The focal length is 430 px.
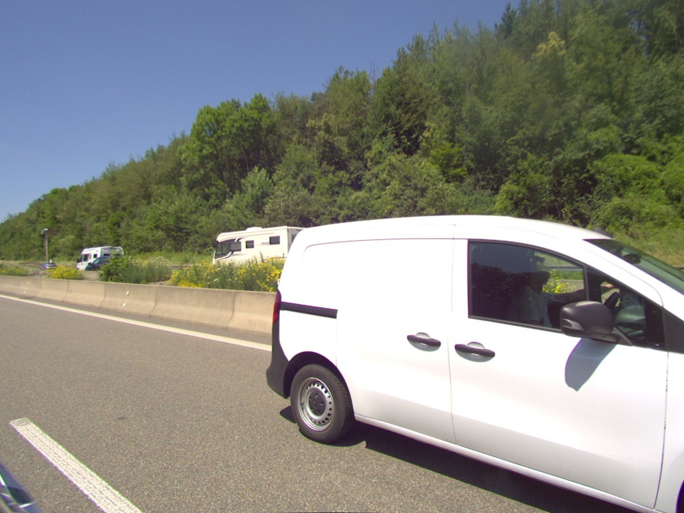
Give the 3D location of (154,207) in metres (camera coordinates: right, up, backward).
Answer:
(-30.82, 7.75, -69.36)

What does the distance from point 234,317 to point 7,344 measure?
4.13m

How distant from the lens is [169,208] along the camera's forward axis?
216 feet

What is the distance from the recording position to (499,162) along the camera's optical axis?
38776 mm

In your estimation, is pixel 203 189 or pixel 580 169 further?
pixel 203 189

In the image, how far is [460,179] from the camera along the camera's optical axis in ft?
134

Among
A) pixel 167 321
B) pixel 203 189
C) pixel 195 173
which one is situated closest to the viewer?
pixel 167 321

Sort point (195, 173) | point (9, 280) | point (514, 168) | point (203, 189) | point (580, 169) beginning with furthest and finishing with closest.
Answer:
point (195, 173), point (203, 189), point (514, 168), point (580, 169), point (9, 280)

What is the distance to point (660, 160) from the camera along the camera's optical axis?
30.3 meters

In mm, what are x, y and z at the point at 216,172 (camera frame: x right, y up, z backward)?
(-19815, 13002, -66969)

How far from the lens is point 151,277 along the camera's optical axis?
1461 cm

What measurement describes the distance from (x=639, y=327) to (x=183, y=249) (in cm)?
6502

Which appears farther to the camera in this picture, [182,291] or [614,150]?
[614,150]

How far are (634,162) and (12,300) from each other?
37.2m

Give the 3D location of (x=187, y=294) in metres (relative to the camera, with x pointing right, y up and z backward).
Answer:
(-3.79, -0.91, -10.35)

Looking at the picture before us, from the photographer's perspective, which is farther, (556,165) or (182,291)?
(556,165)

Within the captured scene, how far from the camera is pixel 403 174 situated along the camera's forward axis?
38.9 meters

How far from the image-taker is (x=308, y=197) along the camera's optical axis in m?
48.1

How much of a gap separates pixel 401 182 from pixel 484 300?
3753cm

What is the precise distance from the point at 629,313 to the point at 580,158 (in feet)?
102

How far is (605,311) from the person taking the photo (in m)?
2.98

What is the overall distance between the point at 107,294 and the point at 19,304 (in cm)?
524

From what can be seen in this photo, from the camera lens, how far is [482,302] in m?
2.66
